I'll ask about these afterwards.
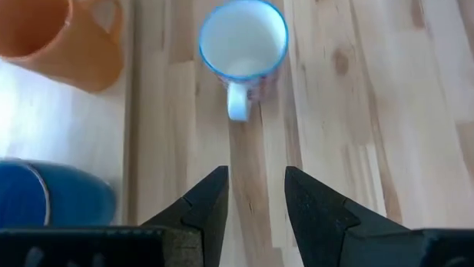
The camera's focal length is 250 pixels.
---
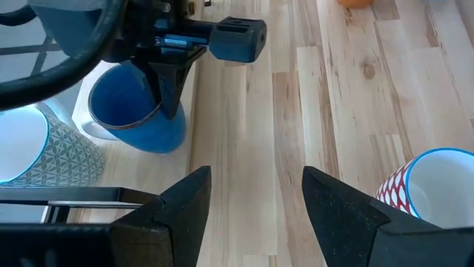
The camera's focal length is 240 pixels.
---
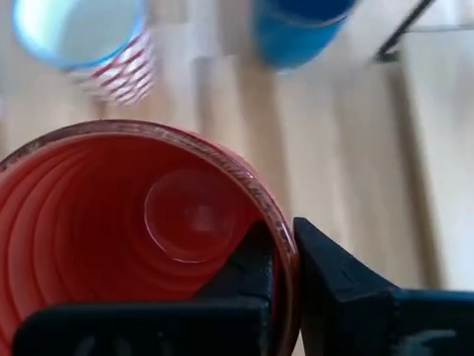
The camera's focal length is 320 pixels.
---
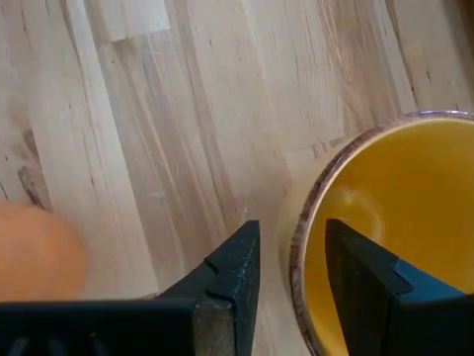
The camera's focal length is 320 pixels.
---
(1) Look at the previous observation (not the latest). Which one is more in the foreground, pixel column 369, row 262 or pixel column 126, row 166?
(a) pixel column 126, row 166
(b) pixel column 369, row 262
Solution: (a)
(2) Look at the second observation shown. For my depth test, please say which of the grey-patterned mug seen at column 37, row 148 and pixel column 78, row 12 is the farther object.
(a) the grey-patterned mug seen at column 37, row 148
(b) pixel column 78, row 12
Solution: (a)
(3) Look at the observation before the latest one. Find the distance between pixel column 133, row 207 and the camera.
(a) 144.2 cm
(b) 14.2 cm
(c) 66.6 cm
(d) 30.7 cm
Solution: (b)
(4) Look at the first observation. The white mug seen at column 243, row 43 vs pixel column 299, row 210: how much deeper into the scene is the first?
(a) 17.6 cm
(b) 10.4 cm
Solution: (a)
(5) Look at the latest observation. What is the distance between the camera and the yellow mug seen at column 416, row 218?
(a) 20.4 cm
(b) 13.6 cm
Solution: (b)
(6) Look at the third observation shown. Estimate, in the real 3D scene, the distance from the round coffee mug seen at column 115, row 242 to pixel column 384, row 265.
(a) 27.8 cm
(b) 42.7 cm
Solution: (a)
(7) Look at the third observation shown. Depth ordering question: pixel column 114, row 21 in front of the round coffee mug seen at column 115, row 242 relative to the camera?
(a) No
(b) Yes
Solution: (a)
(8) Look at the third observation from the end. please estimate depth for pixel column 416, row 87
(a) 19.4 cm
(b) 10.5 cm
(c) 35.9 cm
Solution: (c)
